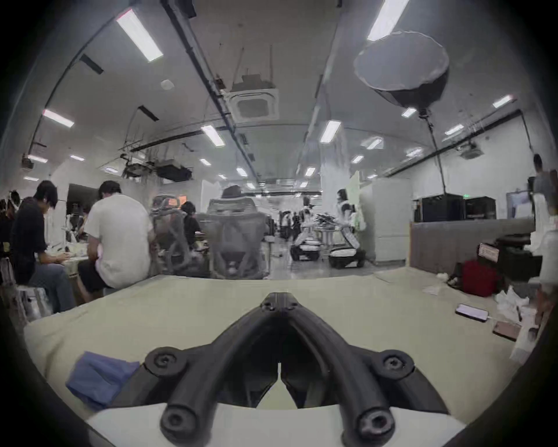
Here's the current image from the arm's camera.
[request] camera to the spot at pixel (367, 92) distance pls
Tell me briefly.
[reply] Around 12.0ft.
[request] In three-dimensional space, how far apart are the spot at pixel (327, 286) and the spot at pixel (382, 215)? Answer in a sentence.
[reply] It's about 9.0ft.
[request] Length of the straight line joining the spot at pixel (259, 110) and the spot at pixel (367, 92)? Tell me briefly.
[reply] Roughly 12.4ft in a straight line.
